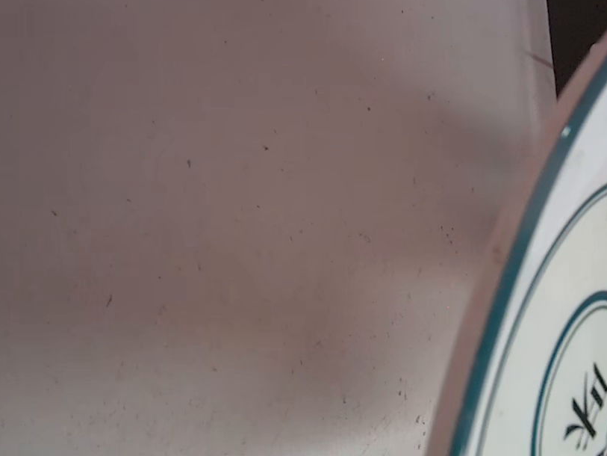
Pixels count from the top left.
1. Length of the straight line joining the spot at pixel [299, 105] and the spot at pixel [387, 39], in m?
0.080 metres
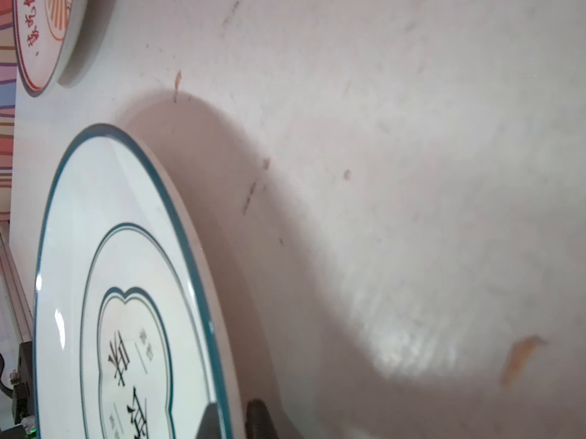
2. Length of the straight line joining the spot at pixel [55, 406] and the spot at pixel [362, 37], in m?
0.246 metres
